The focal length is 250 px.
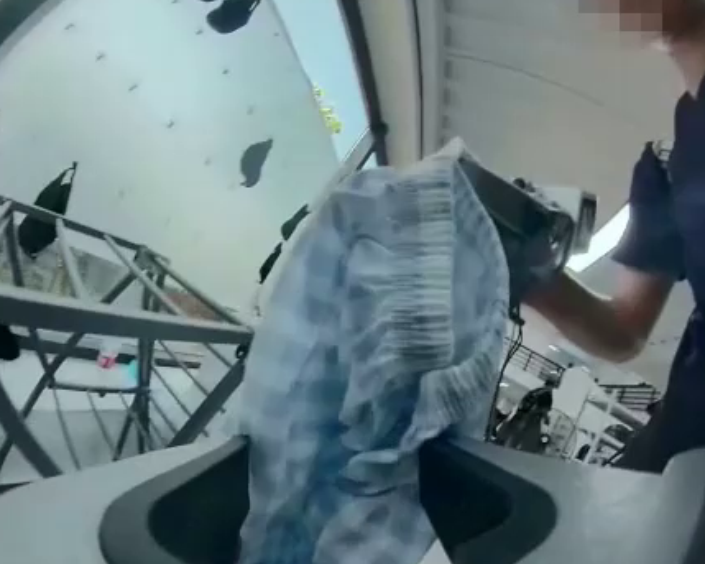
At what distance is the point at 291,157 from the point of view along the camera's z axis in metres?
1.319

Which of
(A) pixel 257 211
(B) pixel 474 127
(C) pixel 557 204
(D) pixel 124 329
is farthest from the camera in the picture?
(B) pixel 474 127

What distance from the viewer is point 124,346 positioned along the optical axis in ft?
2.665

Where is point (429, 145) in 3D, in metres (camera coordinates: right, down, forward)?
(0.666, -1.190, 2.021)

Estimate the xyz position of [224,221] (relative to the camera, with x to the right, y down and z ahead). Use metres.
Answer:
(-0.605, -0.303, 1.103)

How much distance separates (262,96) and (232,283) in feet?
3.145

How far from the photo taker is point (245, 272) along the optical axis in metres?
1.365

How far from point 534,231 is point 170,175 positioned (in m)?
1.094

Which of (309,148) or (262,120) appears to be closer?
(262,120)

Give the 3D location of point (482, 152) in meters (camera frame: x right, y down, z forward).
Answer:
(1.140, -1.168, 1.992)

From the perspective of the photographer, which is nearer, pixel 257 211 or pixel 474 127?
pixel 257 211

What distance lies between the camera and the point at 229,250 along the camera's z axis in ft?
3.939

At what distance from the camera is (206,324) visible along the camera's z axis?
0.230 m

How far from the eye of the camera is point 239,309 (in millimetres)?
1423

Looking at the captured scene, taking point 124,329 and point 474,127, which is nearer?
point 124,329

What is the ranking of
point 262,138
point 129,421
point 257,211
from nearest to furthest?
point 129,421 → point 262,138 → point 257,211

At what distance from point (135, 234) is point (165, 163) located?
284 mm

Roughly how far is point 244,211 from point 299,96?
2.235 ft

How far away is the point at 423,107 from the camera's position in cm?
170.6

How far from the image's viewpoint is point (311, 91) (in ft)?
3.970

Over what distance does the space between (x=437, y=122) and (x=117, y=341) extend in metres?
2.427

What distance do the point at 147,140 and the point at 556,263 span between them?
111.0 cm

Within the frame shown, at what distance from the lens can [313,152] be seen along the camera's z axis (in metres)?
1.447
